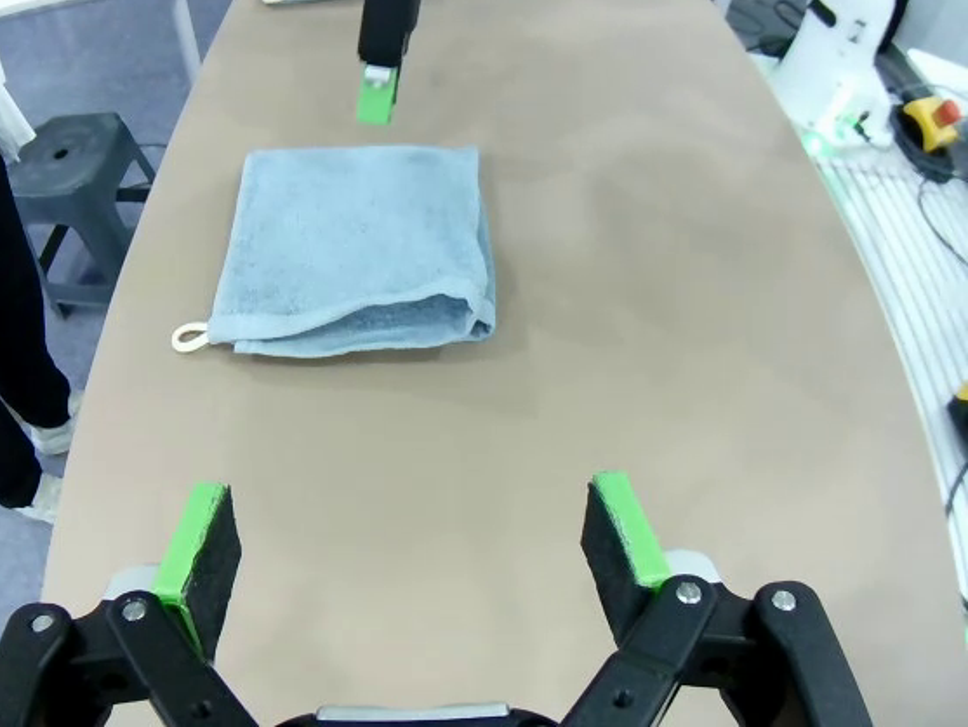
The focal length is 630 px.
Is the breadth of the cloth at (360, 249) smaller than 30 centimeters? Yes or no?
Yes.
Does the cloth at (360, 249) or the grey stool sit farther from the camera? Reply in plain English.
The grey stool, by depth.
